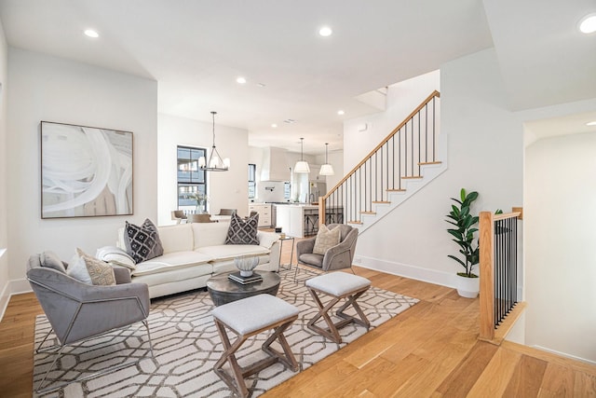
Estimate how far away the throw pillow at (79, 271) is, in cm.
221.9
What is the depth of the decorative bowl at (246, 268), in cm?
290.4
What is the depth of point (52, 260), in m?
2.080
